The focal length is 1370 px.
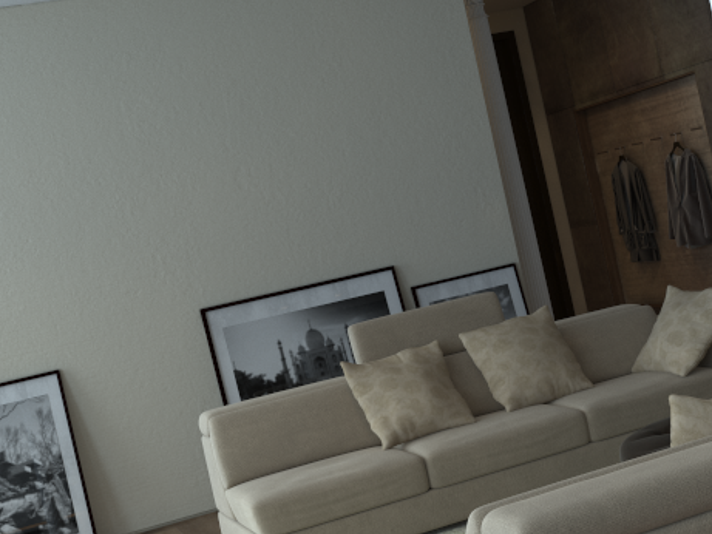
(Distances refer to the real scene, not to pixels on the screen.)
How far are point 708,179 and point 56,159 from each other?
4621 millimetres

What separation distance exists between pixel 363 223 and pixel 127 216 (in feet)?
4.52

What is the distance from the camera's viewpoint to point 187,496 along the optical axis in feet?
25.9

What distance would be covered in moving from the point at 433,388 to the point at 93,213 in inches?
96.1

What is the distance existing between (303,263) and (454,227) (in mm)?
978

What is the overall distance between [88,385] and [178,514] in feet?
2.90

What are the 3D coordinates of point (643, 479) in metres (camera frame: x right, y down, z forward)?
(0.65, 0.48, 3.08)

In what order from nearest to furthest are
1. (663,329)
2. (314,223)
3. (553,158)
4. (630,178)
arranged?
(663,329) < (314,223) < (630,178) < (553,158)

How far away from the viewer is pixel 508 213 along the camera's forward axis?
335 inches

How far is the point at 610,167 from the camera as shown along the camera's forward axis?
11.1 m

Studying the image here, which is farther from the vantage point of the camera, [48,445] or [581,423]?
[48,445]

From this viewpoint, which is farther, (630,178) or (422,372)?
(630,178)

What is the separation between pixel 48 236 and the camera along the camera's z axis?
7.74m

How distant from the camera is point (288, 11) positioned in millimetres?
8162

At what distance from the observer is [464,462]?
19.7ft

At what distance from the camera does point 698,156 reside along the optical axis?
9.76 metres

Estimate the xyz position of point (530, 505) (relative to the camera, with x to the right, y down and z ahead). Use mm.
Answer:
(392, 536, 3074)

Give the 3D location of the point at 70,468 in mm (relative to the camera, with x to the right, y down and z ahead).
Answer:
(-1525, 1080, 7626)

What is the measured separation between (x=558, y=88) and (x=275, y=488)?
6386 millimetres

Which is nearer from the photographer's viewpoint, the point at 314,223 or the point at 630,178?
the point at 314,223

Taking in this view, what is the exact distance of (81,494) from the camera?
7.61 metres

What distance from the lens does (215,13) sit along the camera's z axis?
26.4 feet

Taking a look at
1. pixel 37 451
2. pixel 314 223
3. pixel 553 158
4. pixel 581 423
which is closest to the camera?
pixel 581 423
